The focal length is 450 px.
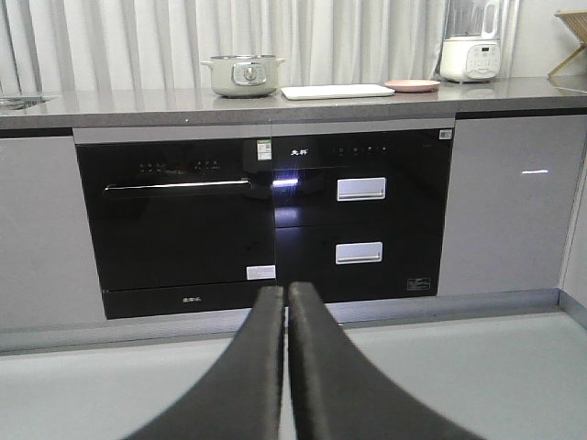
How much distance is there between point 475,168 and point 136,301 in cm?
123.4

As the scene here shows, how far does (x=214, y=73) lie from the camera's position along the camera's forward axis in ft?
5.352

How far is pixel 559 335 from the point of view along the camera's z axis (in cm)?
161.8

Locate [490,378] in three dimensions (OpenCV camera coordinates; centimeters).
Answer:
(64.1, 55.2, 142.4)

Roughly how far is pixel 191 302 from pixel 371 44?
1340 mm

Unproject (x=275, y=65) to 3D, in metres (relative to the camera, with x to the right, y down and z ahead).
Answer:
(-0.029, -0.496, 1.676)

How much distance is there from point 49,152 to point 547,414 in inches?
63.30

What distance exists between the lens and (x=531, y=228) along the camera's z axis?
1.615 meters

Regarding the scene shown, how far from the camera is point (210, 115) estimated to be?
1.367 meters

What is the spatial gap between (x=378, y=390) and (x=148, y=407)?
145.2cm

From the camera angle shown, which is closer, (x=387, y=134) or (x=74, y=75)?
(x=387, y=134)

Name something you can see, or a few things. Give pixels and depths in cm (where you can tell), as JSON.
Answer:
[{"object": "cream-white tray", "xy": [337, 90]}, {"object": "pink plate", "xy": [411, 84]}, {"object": "lidded pale green pot", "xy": [241, 75], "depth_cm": 160.5}, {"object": "white blender", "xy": [470, 48], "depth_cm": 177.1}]

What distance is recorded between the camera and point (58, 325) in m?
1.564

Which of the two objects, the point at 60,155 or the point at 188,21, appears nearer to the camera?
the point at 60,155

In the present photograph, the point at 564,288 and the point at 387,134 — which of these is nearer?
the point at 387,134

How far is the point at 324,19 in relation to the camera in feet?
6.444

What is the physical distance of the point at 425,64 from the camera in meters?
2.084

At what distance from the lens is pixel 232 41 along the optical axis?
197.6 cm
